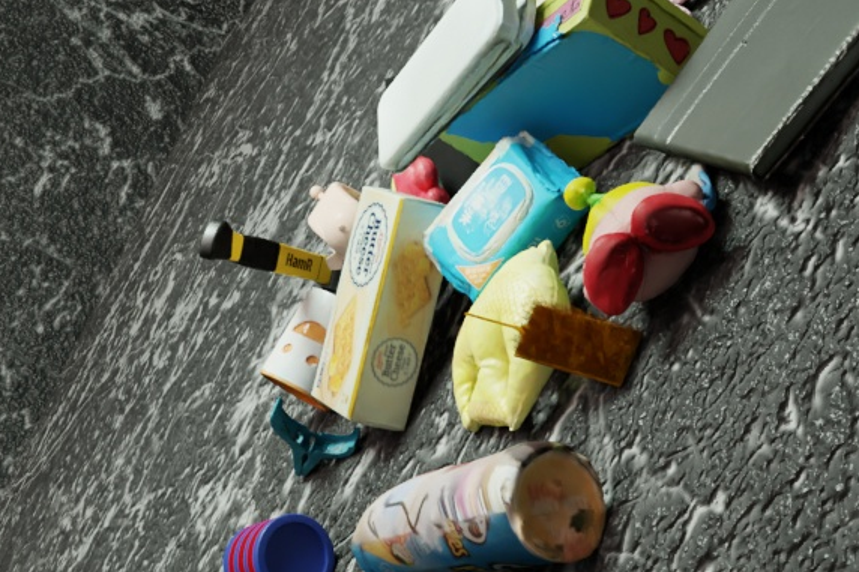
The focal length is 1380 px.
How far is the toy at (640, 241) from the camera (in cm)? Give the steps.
Edges: (620, 184), (620, 314)
Physical size ≈ 9.0 cm
Size in the image = 314 - 184 = 130 px
Depth = focal length × physical size / size in the image = 1380 × 9.0 / 130 = 95.5 cm
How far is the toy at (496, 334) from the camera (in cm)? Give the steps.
Edges: (542, 241), (483, 427)
Physical size ≈ 15.2 cm
Size in the image = √((542 - 483)² + (427 - 241)²) = 195 px
Depth = focal length × physical size / size in the image = 1380 × 15.2 / 195 = 107.6 cm
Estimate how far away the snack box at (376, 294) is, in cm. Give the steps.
Edges: (410, 196), (356, 424)
Physical size ≈ 21.4 cm
Size in the image = √((410 - 356)² + (424 - 196)²) = 234 px
Depth = focal length × physical size / size in the image = 1380 × 21.4 / 234 = 126.2 cm
